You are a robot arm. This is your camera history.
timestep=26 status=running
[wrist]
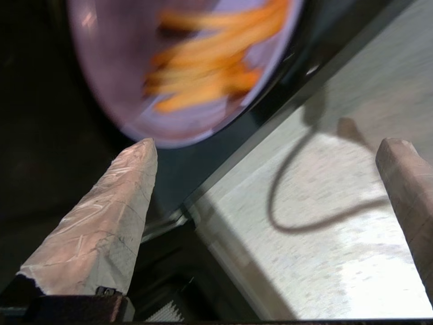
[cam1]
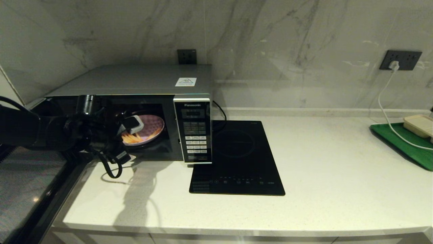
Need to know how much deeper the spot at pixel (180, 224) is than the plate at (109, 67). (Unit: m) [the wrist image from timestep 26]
About 0.042 meters further away.

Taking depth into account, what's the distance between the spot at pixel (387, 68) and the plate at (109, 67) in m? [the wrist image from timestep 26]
Straight line: 0.212 meters.

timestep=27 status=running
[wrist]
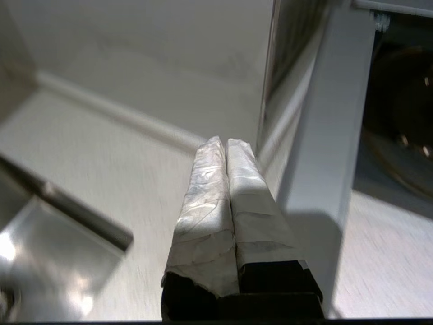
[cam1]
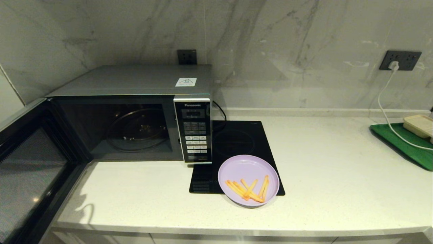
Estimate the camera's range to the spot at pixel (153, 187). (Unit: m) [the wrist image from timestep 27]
The depth is 0.479 meters.

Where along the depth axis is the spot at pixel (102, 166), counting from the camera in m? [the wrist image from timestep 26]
Looks like 0.275 meters.

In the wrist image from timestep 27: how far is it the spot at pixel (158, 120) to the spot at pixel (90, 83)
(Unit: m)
Around 0.145 meters, point to point.

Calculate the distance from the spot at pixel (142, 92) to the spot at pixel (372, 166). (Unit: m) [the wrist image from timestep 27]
It's about 0.347 meters.

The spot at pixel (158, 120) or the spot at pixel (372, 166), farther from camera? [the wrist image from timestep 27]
The spot at pixel (158, 120) is farther.

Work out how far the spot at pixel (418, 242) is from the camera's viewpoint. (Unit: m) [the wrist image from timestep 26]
Approximately 0.086 meters.

